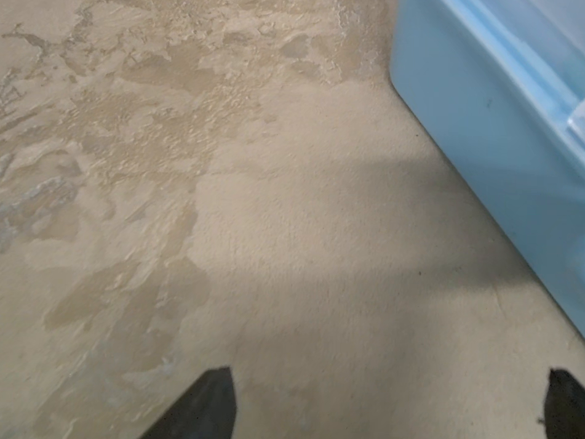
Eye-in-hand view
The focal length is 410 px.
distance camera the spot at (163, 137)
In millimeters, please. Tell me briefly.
About 178 mm.
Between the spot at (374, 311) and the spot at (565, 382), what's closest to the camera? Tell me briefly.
the spot at (565, 382)
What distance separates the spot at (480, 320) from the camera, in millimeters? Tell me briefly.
Around 141 mm.
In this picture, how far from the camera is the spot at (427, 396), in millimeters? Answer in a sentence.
I'd say 136 mm.
